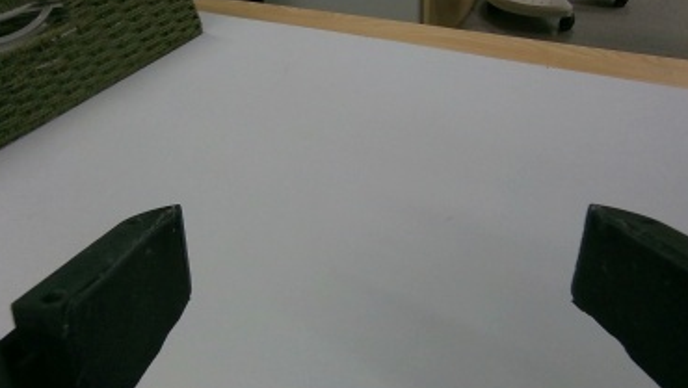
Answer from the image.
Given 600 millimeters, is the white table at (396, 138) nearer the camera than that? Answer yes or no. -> yes
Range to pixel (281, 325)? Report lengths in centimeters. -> 22.5 centimeters
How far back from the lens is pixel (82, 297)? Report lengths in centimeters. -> 6.0 centimeters
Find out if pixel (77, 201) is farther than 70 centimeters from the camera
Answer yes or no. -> no
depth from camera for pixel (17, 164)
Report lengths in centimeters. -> 36.7 centimeters
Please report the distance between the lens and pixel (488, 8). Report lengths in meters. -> 1.853 meters
